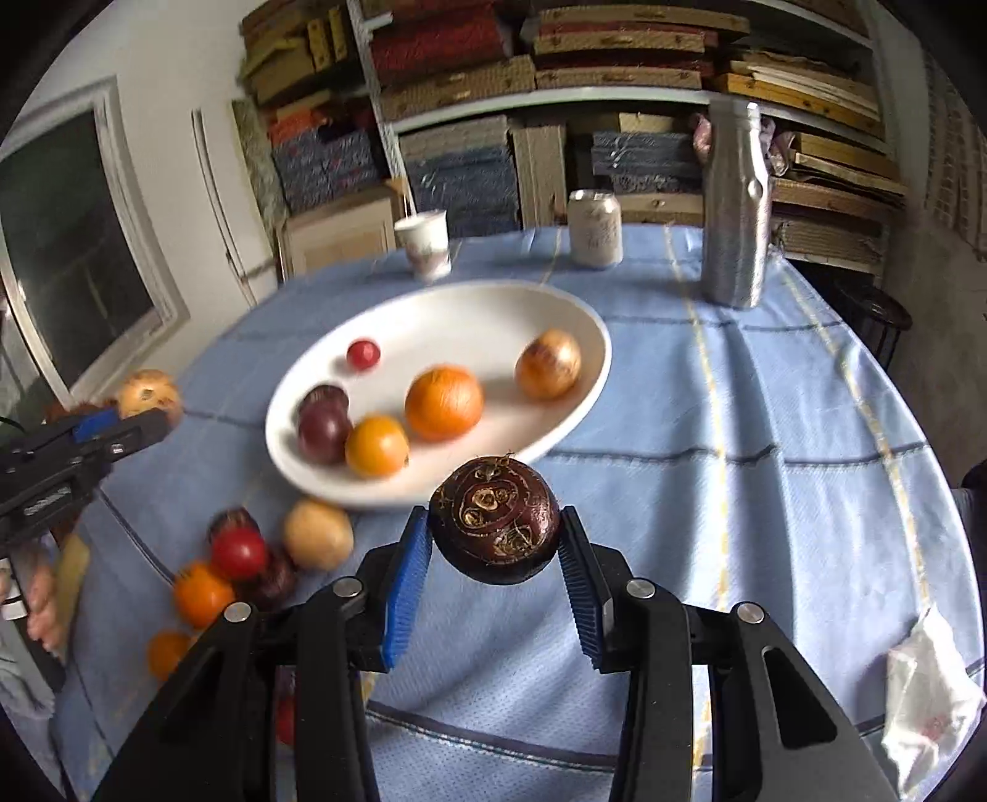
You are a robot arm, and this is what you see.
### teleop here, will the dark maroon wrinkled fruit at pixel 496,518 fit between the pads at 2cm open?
no

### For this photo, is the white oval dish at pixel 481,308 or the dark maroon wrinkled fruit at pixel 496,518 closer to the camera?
dark maroon wrinkled fruit

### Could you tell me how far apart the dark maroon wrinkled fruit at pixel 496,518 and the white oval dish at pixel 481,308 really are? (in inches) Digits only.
10.8

